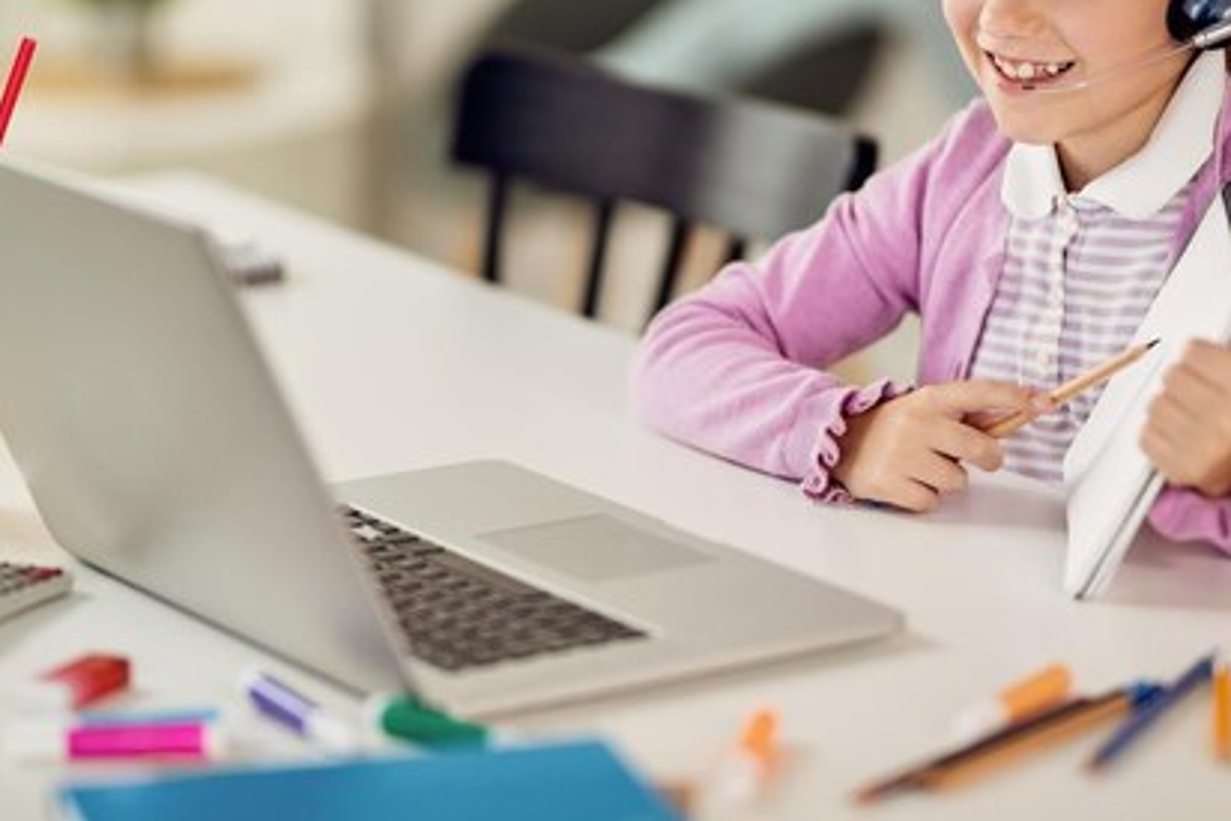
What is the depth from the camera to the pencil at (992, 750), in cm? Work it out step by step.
Edges: (857, 804), (1132, 689)
Physical span across the view ~ 10.1 cm
Span in pixels = sqrt((1132 - 857)**2 + (804 - 689)**2) = 298 px
Focal length ~ 4210 px
Depth = focal length * physical span / span in pixels = 4210 * 10.1 / 298 = 142.7 cm
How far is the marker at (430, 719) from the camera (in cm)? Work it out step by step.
Edges: (371, 714), (491, 734)
Physical span across the view ~ 4.1 cm
Span in pixels = sqrt((491 - 371)**2 + (734 - 714)**2) = 122 px
Depth = focal length * physical span / span in pixels = 4210 * 4.1 / 122 = 141.5 cm
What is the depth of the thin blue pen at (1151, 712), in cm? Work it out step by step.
Edges: (1086, 766), (1216, 653)
Physical span across the view ~ 6.0 cm
Span in pixels = sqrt((1216 - 1086)**2 + (766 - 653)**2) = 172 px
Depth = focal length * physical span / span in pixels = 4210 * 6.0 / 172 = 146.9 cm
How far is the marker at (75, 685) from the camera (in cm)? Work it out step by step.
Edges: (19, 703), (132, 665)
Physical span across the view ~ 4.2 cm
Span in pixels = sqrt((132 - 19)**2 + (703 - 665)**2) = 119 px
Depth = focal length * physical span / span in pixels = 4210 * 4.2 / 119 = 148.6 cm
